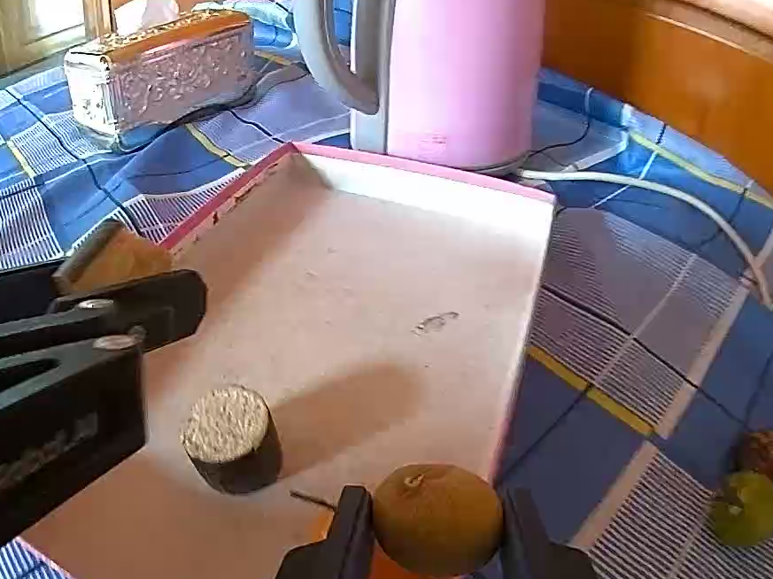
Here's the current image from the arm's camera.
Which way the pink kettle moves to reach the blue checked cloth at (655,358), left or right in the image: right.
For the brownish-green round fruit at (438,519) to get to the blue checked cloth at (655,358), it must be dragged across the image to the right.
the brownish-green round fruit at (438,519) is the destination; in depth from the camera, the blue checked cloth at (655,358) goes closer
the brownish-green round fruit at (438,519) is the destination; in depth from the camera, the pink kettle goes closer
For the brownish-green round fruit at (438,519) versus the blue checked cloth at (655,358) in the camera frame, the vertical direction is down.
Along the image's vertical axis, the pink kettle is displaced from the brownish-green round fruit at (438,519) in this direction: up.
